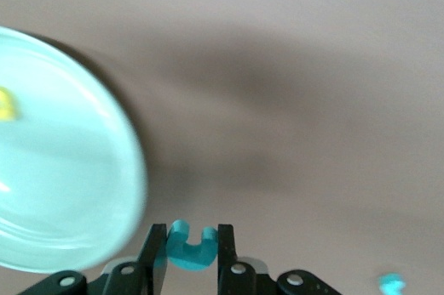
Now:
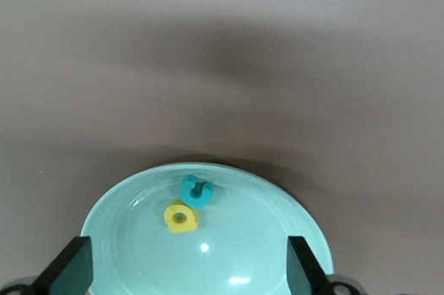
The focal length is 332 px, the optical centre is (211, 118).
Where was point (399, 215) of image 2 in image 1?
[224, 122]
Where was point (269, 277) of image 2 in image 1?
[94, 184]
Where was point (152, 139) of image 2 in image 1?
out of view
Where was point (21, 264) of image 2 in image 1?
out of view
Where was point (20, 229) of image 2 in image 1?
out of view
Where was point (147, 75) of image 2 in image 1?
out of view
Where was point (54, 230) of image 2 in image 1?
out of view
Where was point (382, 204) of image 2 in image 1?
[205, 107]
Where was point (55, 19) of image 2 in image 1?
out of view
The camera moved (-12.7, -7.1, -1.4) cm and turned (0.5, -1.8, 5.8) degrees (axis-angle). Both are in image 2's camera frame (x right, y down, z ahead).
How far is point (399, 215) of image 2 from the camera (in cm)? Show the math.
Same point in image 1: (224, 122)
Lens distortion: small
With the camera's turn undone = (224, 122) rotated by (-0.5, 1.8, -5.8) degrees = (235, 123)
Disparity in x = 235 - 399 = -164 px
Pixels from centre = 235 - 211 = 24 px
Depth = (focal length · move right - pixels from centre · move ahead) / disparity = (332 · (-12.7) - 24 · (-1.4)) / (-164) = (-4216.4 - (-33.6)) / (-164) = -4182.8 / (-164) = 25.5 cm
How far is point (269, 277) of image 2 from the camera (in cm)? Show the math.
Same point in image 1: (94, 184)
Lens distortion: small
With the camera's turn undone = (94, 184) rotated by (-0.5, 1.8, -5.8) degrees = (113, 197)
Disparity in x = 113 - 269 = -156 px
Pixels from centre = 113 - 211 = -98 px
Depth = (focal length · move right - pixels from centre · move ahead) / disparity = (332 · (-12.7) - (-98) · (-1.4)) / (-156) = (-4216.4 - 137.2) / (-156) = -4353.6 / (-156) = 27.9 cm
